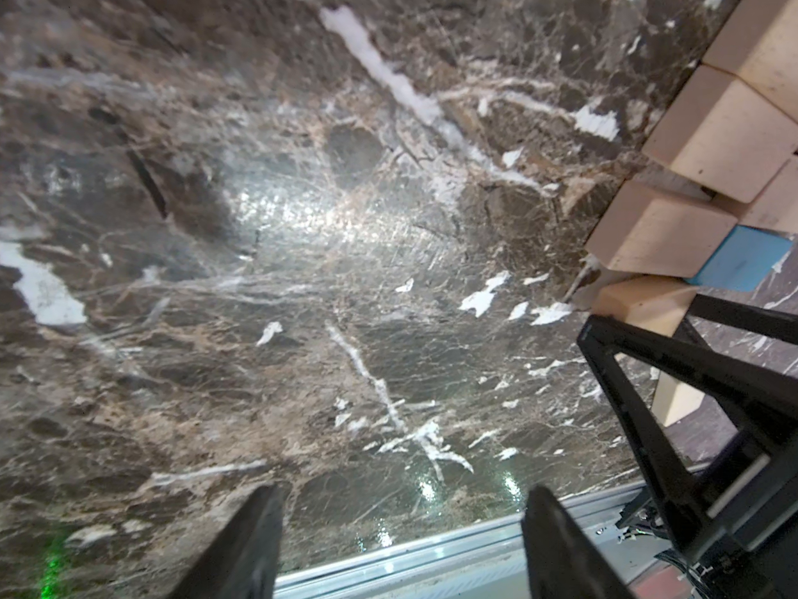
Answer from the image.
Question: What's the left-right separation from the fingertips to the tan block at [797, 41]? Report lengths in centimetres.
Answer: 11.8 cm right

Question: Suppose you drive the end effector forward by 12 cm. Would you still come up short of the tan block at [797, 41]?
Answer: Nope

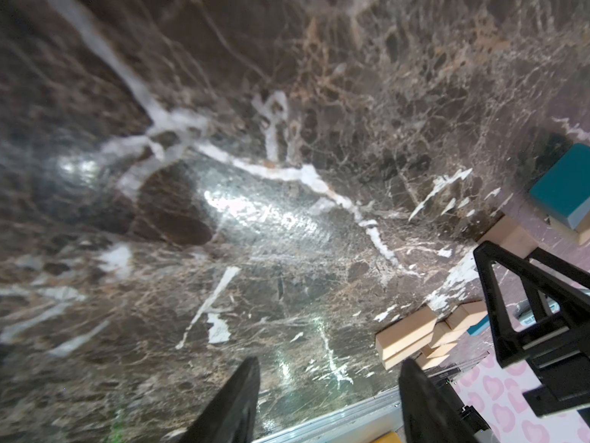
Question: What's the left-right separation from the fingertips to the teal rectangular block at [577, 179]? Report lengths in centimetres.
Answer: 16.6 cm right

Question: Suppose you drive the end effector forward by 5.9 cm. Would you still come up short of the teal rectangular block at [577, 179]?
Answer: Yep

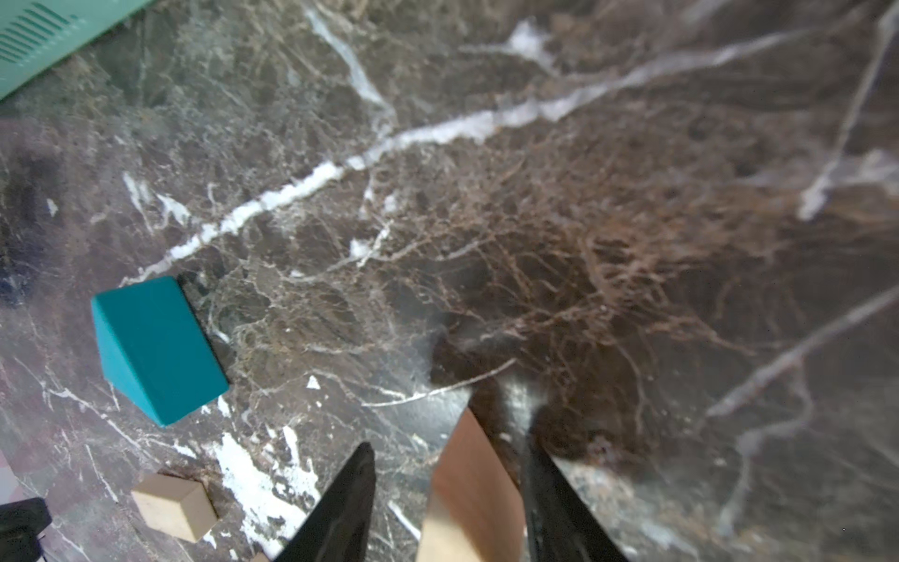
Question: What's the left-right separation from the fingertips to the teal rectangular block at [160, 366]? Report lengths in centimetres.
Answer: 12.1 cm left

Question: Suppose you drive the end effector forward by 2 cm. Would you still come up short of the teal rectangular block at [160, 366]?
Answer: Yep

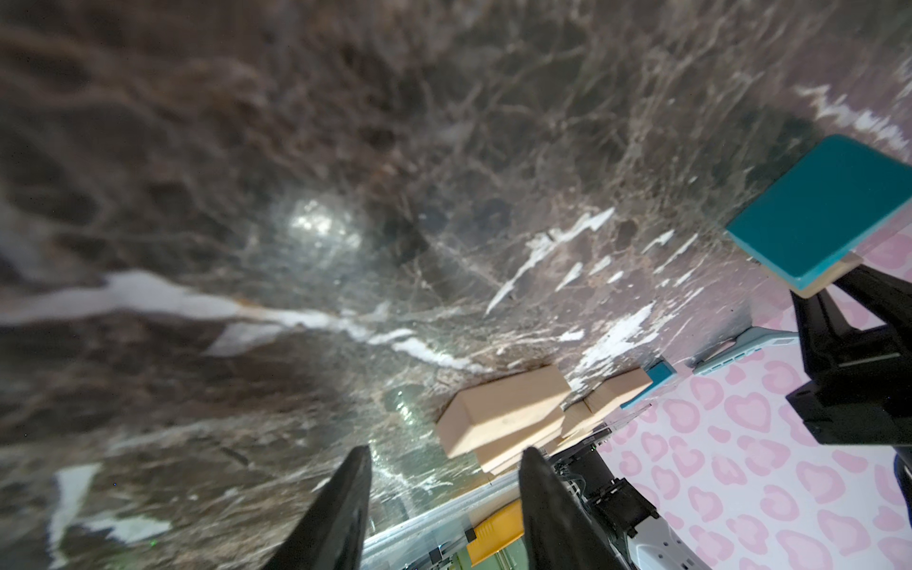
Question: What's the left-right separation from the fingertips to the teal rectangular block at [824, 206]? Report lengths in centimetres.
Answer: 13.2 cm right

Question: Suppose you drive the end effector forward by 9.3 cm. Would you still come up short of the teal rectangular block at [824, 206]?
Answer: Nope

